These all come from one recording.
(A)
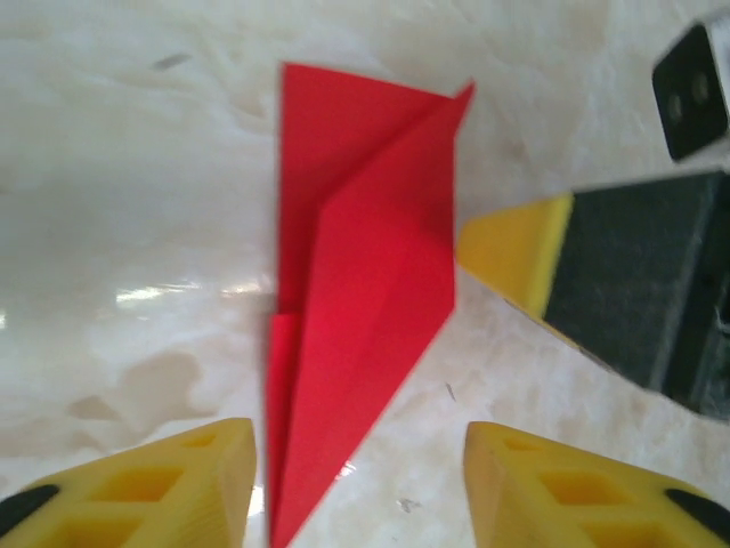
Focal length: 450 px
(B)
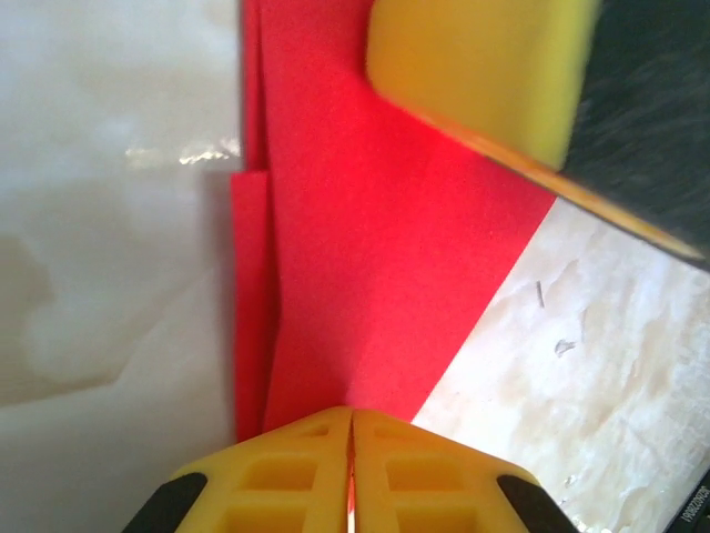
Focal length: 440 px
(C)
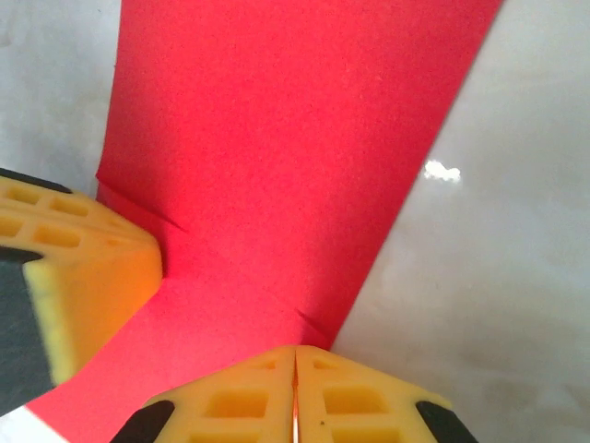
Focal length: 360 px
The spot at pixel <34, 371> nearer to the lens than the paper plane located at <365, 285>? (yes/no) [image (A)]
yes
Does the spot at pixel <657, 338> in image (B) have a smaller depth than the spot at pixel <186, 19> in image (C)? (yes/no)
no
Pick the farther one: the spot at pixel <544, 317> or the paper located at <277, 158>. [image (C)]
paper located at <277, 158>
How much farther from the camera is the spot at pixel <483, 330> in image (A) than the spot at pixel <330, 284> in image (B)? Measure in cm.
15.1
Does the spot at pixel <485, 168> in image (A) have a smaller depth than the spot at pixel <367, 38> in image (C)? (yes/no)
no
